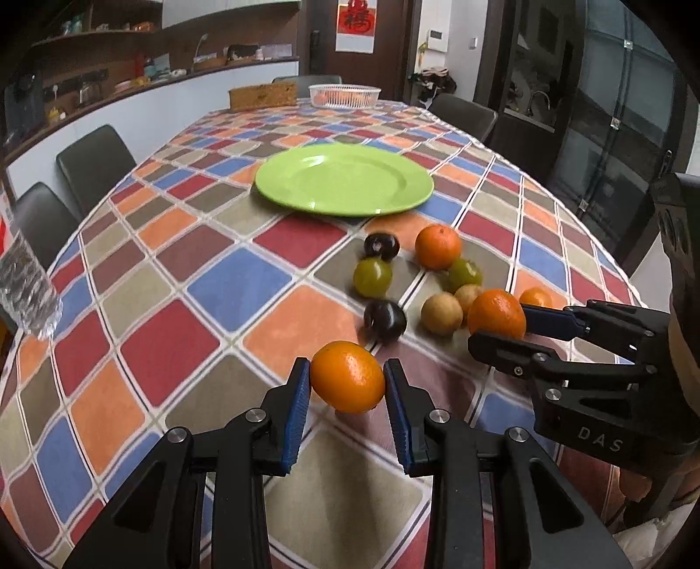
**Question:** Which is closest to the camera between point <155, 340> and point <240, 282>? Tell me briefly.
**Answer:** Depth-wise, of point <155, 340> and point <240, 282>, the nearer is point <155, 340>.

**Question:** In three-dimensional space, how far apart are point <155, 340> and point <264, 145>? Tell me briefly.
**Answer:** distance from point <155, 340> to point <264, 145> is roughly 422 mm

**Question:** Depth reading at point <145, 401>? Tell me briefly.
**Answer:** Along the camera's viewing axis, point <145, 401> is 128 mm out.

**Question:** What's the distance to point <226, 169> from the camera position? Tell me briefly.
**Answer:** The z-distance from the camera to point <226, 169> is 353 mm.

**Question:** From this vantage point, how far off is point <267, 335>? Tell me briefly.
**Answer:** In camera coordinates, point <267, 335> has a depth of 170 mm.

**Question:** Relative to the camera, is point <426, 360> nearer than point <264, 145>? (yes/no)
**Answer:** yes

